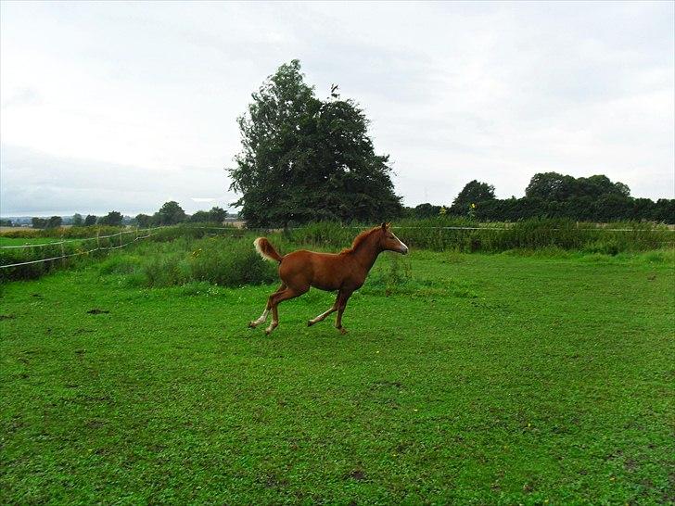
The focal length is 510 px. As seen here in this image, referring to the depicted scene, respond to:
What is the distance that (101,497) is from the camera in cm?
292

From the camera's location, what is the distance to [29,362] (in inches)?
214

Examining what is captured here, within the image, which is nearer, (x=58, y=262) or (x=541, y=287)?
(x=541, y=287)

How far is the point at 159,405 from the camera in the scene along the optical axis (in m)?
4.25

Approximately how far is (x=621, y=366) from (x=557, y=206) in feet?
106

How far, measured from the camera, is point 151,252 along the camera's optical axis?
1858cm

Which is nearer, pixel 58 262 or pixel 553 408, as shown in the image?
pixel 553 408

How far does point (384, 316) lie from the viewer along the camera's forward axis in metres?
7.99

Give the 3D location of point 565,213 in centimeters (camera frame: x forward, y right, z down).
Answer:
(3347, 1498, -259)

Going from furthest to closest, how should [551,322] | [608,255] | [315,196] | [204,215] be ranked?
1. [204,215]
2. [315,196]
3. [608,255]
4. [551,322]

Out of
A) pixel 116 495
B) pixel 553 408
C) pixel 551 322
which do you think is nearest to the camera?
pixel 116 495

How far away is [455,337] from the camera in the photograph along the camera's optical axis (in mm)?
6574

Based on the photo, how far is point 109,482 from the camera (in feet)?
10.1

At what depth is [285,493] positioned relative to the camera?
117 inches

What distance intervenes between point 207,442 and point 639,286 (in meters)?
10.6

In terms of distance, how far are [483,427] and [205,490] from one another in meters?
2.05

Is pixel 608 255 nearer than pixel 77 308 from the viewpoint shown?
No

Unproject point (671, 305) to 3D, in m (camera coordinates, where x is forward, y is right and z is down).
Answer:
(8.95, 5.88, 0.92)

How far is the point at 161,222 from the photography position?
35.8 m

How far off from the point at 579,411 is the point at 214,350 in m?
3.85

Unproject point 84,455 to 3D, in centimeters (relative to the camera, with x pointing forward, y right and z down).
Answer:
(339, -168, 135)

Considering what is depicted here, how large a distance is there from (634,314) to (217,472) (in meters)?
7.38

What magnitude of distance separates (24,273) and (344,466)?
12.0 meters
